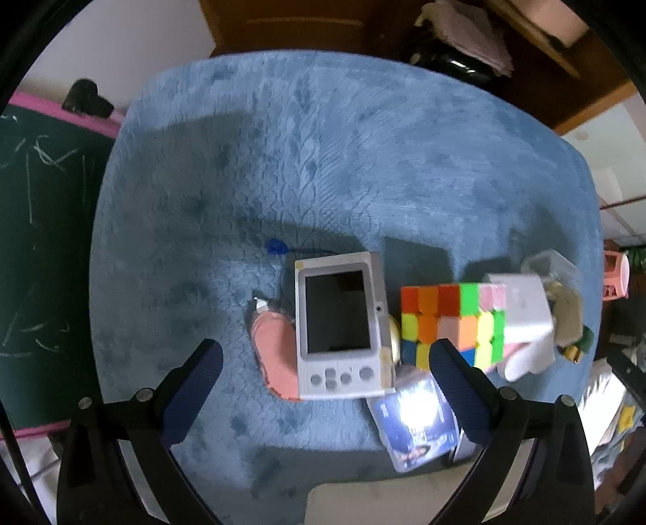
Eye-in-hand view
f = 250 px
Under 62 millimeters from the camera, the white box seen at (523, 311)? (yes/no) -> No.
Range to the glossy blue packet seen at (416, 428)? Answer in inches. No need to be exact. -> 5 inches from the camera.
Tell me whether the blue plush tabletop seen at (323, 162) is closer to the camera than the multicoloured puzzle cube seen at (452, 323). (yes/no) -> No.
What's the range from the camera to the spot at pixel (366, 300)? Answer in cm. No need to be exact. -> About 13 centimeters from the camera.
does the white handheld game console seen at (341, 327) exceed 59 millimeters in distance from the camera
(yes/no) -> Yes.
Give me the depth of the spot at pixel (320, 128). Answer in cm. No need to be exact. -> Estimated at 17 centimeters.
